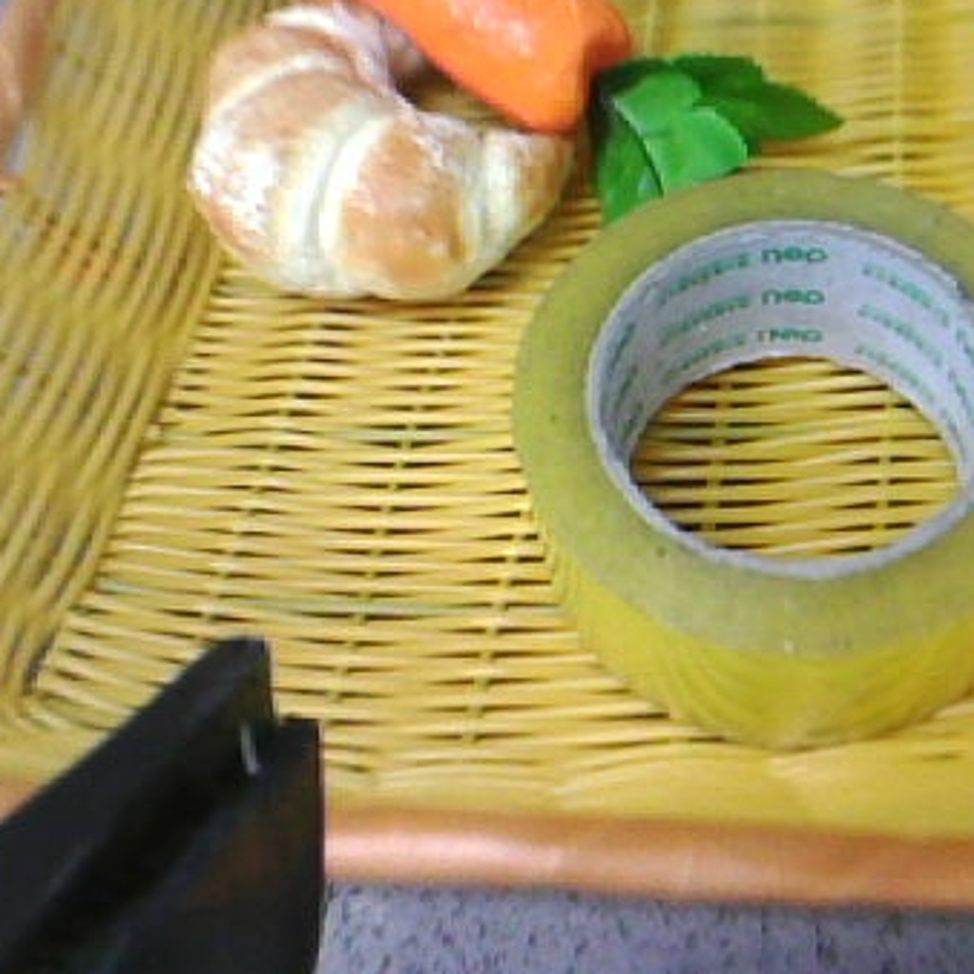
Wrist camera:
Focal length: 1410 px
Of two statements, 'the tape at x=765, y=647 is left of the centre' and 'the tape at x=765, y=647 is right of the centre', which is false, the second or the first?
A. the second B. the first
B
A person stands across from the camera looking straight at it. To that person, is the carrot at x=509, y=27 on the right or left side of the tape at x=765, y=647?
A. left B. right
B
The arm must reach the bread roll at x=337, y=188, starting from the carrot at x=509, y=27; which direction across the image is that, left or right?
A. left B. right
A
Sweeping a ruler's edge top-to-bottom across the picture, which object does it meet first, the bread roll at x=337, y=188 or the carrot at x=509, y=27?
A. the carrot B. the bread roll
A
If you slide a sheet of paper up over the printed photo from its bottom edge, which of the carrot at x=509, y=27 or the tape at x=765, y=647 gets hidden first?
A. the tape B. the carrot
A
